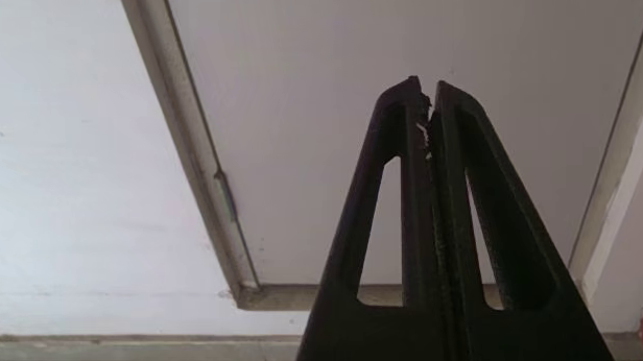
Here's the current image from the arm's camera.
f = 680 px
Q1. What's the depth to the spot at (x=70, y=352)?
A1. approximately 126.7 cm

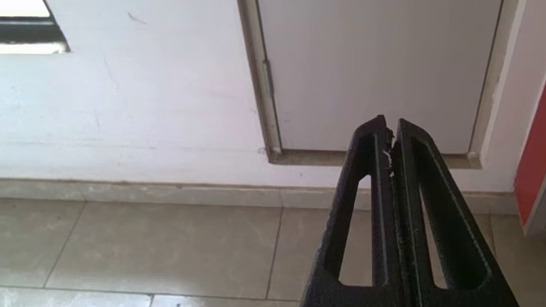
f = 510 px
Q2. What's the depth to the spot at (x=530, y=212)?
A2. approximately 110.9 cm

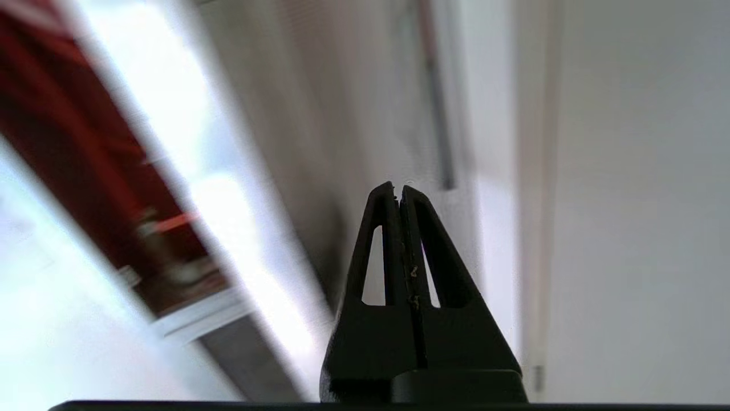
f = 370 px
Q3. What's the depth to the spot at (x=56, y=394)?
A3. approximately 87.4 cm

